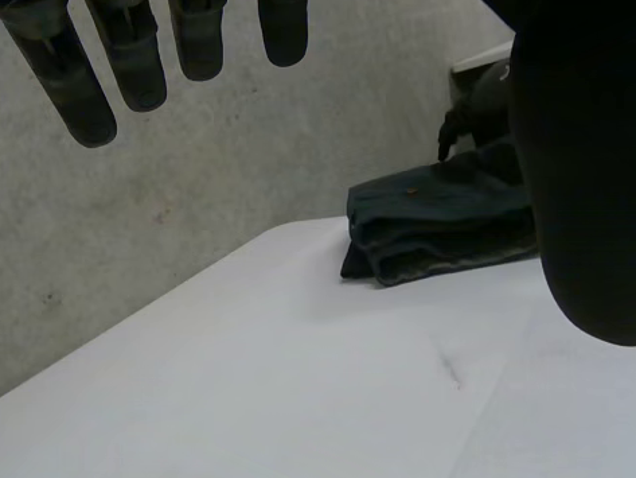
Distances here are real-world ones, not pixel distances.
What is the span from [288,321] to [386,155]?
34.51 inches

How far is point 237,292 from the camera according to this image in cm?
68.2

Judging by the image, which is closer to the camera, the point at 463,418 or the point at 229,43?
the point at 463,418

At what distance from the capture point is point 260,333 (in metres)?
0.535

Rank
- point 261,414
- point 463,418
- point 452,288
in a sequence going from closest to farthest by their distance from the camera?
point 463,418 → point 261,414 → point 452,288

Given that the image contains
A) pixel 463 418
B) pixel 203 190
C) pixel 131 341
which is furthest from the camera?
pixel 203 190

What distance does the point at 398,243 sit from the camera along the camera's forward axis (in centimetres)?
57.4

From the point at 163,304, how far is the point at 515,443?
551 millimetres

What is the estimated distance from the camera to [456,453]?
299 mm

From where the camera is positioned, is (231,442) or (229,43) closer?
(231,442)

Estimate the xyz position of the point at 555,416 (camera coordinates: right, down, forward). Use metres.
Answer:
(0.138, 0.103, 0.305)

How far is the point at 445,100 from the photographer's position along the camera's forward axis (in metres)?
1.658

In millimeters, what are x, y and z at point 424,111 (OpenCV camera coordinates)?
(303, -365, 1533)

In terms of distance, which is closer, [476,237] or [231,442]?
[231,442]

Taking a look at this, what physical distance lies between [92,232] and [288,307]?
31.3cm

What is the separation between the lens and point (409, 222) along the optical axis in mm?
569

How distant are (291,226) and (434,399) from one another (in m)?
0.613

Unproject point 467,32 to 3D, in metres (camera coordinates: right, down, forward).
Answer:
(0.508, -0.702, 1.835)

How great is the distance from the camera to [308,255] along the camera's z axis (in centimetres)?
74.1

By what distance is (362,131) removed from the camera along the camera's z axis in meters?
1.265

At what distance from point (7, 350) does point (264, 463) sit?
0.431m

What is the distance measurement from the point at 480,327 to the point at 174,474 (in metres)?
0.254

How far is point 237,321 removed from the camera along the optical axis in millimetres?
587
